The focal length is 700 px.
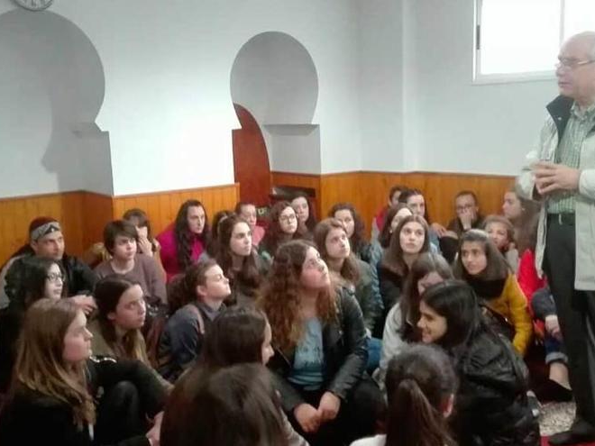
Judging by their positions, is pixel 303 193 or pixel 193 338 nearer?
pixel 193 338

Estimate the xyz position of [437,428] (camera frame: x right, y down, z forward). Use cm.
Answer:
(37, 55, 189)

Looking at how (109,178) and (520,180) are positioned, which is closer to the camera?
(520,180)

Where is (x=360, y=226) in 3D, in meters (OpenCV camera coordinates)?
(0.44, 0.03, 4.94)

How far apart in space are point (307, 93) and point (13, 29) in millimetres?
2645

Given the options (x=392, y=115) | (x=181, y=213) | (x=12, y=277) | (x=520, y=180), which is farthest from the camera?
(x=392, y=115)

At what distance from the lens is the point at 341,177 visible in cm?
680

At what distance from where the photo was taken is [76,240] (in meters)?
6.13

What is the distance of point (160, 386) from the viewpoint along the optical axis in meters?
2.71

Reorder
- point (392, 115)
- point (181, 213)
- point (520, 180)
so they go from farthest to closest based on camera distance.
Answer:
point (392, 115)
point (181, 213)
point (520, 180)

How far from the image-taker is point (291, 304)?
3024 mm

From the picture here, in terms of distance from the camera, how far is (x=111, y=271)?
422 cm

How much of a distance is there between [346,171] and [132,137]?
2180mm

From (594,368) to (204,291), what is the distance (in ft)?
5.54

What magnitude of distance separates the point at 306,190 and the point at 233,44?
63.2 inches

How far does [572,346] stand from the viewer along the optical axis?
9.23 ft

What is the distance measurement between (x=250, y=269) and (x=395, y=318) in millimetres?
1051

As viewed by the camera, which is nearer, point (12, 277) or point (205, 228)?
point (12, 277)

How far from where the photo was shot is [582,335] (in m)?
2.80

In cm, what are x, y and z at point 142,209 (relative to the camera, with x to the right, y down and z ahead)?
(-126, -11, 570)

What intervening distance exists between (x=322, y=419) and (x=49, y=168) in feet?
13.4

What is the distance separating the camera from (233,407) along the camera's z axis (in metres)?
1.23

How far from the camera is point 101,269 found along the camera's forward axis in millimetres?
4259
